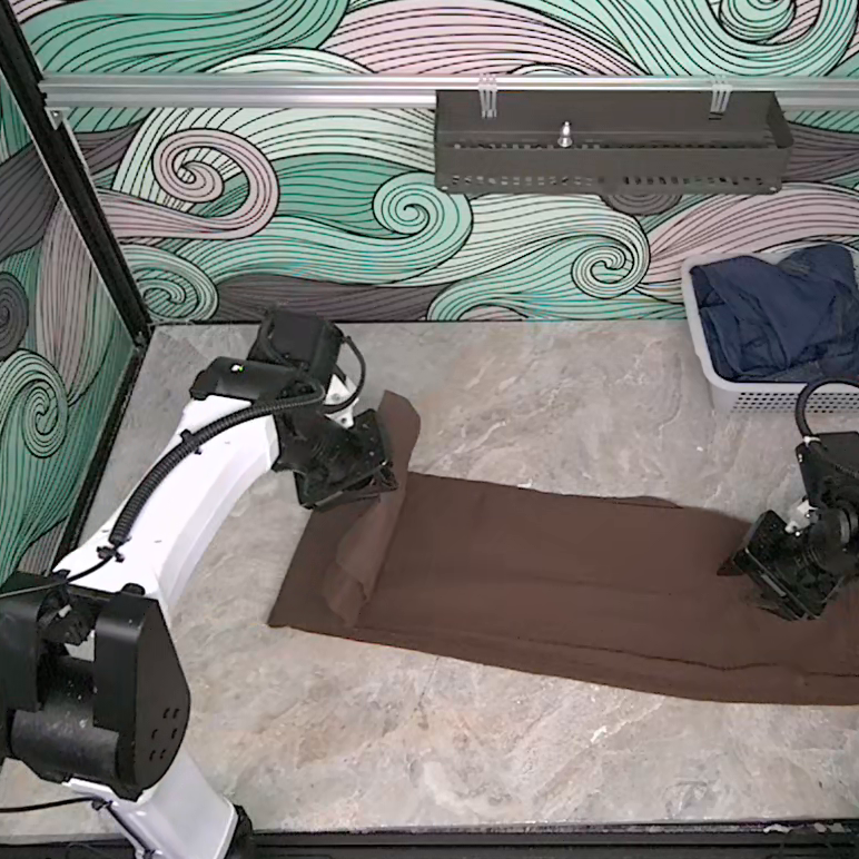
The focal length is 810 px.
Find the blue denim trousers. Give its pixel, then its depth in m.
(796, 313), 1.149 m
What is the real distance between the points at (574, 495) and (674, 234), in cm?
42.2
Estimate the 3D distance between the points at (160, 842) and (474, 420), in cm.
66.3
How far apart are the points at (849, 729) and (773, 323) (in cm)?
53.5
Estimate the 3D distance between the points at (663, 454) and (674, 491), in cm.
5.8
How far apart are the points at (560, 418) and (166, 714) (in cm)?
73.5
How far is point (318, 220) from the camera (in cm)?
117.0
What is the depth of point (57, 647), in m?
0.497
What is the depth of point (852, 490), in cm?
69.8
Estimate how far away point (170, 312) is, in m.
1.269
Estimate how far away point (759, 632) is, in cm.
91.3
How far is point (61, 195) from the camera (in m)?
1.069
